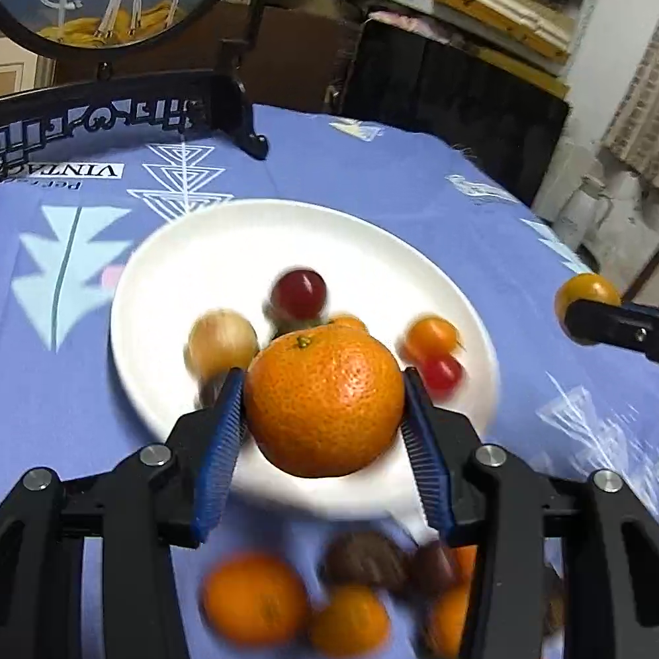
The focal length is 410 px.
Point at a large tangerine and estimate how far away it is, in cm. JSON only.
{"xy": [325, 400], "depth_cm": 9.7}
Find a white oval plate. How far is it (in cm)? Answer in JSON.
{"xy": [222, 240], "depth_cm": 31.2}
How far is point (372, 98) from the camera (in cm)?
118.4
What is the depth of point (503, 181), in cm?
151.4
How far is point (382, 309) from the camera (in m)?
0.324
